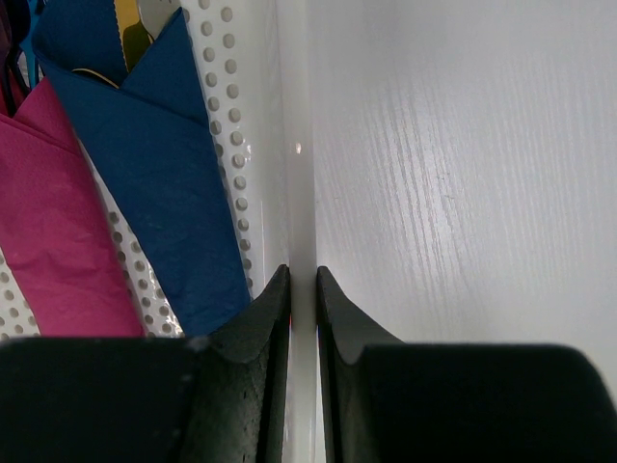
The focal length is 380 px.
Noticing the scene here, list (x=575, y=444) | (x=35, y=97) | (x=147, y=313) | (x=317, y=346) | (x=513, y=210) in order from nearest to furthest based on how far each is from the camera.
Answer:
(x=575, y=444) < (x=317, y=346) < (x=35, y=97) < (x=513, y=210) < (x=147, y=313)

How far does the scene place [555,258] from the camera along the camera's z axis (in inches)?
8.59

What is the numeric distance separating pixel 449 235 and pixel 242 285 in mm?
122

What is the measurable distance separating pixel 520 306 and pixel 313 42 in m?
0.192

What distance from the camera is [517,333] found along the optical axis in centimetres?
23.3

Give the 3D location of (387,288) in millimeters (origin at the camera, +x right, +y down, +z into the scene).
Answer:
(46, 35, 227)

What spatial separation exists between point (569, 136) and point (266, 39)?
0.166 m

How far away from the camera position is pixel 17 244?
19.8 cm

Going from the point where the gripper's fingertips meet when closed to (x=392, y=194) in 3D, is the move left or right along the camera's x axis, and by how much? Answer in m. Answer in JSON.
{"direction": "right", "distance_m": 0.049}

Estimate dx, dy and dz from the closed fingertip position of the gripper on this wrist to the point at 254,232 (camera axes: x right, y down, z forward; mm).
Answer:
(-29, -17, 66)

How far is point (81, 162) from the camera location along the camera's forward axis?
7.77 inches

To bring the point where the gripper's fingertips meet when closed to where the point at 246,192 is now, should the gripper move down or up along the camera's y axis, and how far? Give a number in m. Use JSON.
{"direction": "up", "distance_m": 0.039}

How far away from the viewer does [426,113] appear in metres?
0.198

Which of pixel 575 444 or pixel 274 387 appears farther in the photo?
pixel 274 387

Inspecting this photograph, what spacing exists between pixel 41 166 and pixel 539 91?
0.257 metres

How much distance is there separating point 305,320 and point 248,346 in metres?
0.068

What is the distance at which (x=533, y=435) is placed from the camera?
2.9 centimetres

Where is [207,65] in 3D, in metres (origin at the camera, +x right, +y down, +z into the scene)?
(-0.051, -0.083, 0.188)

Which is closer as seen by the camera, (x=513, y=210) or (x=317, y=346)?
(x=317, y=346)

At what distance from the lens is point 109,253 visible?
209 millimetres

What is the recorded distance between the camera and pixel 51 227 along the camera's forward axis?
19.7cm

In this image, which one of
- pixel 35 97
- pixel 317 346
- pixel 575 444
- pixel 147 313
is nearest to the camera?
pixel 575 444

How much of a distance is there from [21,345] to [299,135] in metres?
0.173

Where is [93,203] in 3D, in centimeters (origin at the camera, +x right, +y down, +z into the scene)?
(-11.7, -1.5, 20.2)

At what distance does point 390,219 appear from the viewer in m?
0.214

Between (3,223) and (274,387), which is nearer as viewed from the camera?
(274,387)

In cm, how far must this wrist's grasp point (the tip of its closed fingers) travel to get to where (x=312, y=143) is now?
8.4
